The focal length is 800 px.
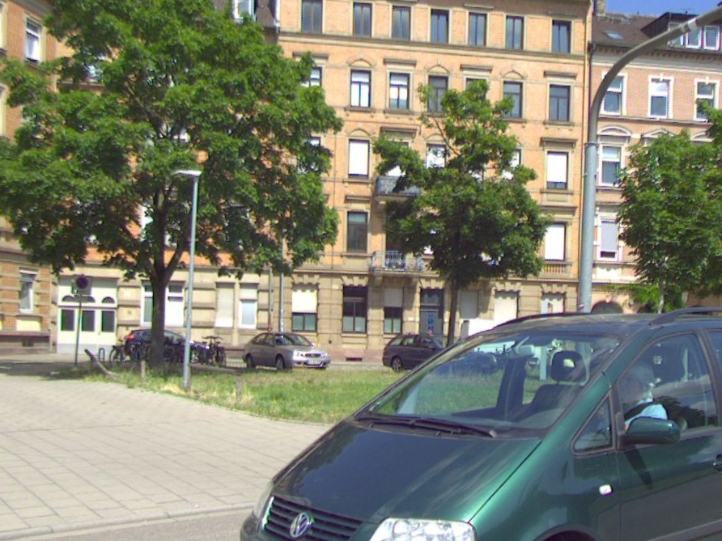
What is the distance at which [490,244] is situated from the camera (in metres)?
23.4

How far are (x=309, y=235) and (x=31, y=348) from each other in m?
18.2

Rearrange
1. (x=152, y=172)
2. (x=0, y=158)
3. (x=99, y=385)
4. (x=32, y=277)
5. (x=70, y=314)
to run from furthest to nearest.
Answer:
(x=70, y=314)
(x=32, y=277)
(x=0, y=158)
(x=152, y=172)
(x=99, y=385)

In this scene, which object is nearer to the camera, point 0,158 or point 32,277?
point 0,158

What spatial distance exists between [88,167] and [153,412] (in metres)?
8.43

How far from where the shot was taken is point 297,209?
23318 mm

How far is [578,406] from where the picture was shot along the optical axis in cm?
384

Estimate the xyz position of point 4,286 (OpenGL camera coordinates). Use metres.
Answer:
(-15.64, -0.73, -35.41)

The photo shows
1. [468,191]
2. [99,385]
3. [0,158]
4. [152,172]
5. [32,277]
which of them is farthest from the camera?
[32,277]

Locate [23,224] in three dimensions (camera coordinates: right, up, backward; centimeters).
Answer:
(-996, 128, -2401)

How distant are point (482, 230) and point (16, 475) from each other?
17.2 meters

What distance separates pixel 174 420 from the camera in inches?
491

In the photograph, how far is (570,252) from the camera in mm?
41566

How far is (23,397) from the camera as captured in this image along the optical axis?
51.0 ft

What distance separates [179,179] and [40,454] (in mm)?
11854

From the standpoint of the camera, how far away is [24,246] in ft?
77.6

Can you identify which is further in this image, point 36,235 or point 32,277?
point 32,277

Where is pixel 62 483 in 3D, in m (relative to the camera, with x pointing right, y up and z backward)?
(-2.93, -2.02, -7.74)

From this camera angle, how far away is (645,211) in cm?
1783

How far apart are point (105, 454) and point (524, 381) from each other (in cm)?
563

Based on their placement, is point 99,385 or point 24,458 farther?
point 99,385

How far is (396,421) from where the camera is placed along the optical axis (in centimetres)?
439

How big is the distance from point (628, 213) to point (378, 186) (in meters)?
22.0
